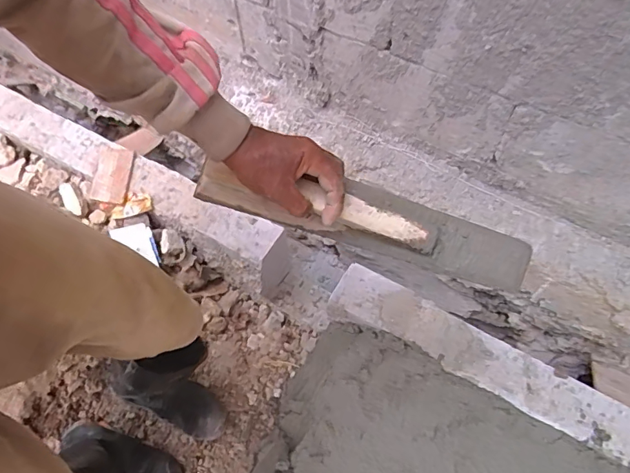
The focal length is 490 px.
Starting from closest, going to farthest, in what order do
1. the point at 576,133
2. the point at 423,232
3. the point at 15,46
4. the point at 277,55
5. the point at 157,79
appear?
the point at 157,79, the point at 423,232, the point at 576,133, the point at 277,55, the point at 15,46

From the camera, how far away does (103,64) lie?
1.303 ft

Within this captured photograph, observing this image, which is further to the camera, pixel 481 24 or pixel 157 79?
pixel 481 24

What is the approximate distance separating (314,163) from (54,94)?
132.5 cm

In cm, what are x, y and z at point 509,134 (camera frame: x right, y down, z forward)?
(36.1, -18.9, 90.0)

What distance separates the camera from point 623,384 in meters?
1.001

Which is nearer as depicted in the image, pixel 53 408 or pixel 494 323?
pixel 53 408

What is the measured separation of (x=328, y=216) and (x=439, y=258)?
14.8 centimetres

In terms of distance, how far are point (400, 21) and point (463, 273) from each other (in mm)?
477

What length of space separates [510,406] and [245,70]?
90.0 centimetres

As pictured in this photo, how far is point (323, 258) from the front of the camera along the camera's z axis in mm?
1428

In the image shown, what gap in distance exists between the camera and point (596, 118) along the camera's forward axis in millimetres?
776

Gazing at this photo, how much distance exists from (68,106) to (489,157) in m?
1.256

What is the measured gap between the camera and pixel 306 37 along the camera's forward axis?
3.128 feet

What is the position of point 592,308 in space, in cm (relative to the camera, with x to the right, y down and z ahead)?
(57.8, 15.0, 101.2)

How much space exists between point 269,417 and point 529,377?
0.515 meters

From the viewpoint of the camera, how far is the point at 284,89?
111.7cm

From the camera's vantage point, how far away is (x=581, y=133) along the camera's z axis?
0.815 m

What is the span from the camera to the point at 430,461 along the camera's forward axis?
2.596 ft

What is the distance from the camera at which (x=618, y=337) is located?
1039 mm

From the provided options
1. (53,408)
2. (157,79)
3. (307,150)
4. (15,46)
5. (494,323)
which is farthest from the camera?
(15,46)

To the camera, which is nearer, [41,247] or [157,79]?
[157,79]

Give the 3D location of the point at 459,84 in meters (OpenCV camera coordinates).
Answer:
(0.256, -0.270, 0.862)
